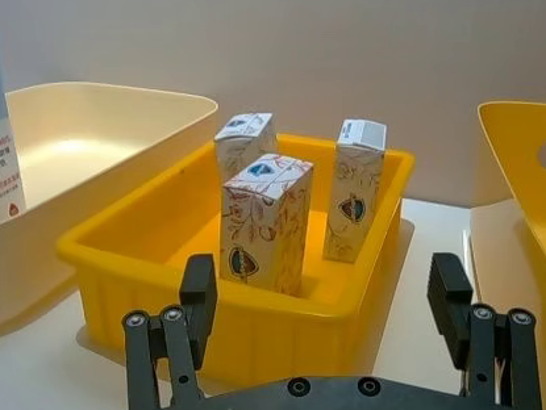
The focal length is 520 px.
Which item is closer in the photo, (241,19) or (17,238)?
(17,238)

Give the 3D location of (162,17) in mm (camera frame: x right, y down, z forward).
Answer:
(-120, -204, 554)

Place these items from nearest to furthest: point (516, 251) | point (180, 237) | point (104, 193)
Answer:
point (516, 251) < point (104, 193) < point (180, 237)

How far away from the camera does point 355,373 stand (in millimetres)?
313

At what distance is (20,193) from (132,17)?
0.245m

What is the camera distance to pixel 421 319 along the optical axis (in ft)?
1.175

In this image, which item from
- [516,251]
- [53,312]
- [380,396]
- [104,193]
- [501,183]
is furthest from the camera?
[104,193]

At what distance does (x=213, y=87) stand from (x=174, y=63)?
0.054 m

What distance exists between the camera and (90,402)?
29.4 centimetres

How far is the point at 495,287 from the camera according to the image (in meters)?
0.318

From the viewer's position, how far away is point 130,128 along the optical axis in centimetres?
62.0

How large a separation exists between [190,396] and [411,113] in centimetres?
41.4

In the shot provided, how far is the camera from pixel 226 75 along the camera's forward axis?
553 millimetres

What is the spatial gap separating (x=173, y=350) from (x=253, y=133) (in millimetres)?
252

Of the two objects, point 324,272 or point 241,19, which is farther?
point 241,19

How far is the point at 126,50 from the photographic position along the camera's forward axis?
1.939 feet

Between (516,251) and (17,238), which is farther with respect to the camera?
(17,238)

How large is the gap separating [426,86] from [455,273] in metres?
0.356

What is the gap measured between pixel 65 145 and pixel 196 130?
0.227 metres

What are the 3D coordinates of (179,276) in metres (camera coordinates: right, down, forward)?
(-0.048, 0.037, 0.273)

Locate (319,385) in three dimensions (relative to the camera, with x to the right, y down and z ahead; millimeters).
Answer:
(11, 41, 121)

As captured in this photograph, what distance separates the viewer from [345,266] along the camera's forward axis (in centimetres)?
40.8

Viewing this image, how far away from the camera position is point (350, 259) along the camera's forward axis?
0.408 metres
